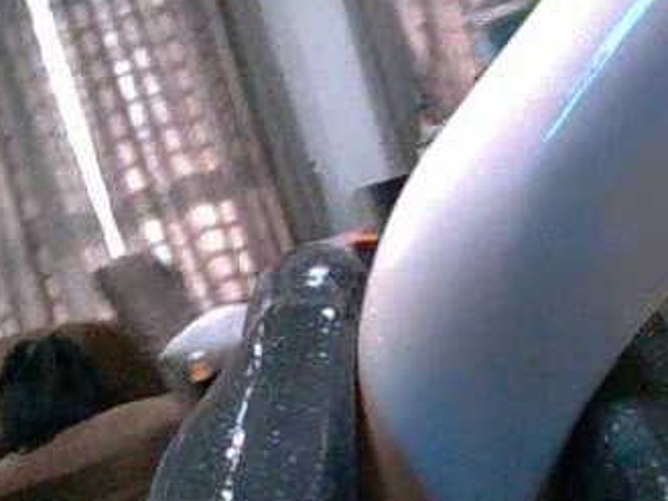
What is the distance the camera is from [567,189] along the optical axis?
0.197 ft

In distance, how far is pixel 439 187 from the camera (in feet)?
0.217

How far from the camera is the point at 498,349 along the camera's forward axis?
6.4 centimetres

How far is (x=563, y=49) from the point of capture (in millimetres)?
61

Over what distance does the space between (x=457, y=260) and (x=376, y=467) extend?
2.0cm

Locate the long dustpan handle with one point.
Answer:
[602, 100]

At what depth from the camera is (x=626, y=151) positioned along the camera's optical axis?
0.059 metres

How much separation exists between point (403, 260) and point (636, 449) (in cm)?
2.3

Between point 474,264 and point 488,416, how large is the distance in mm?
12

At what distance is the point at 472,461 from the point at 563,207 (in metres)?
0.022

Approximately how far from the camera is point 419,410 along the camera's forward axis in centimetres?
6.7

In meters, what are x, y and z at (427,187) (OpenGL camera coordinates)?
(0.008, 0.005, -0.068)

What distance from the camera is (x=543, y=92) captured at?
6.1 cm

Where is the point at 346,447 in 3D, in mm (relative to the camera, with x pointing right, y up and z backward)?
(1, -15, -64)

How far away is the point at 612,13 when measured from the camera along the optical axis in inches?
2.35
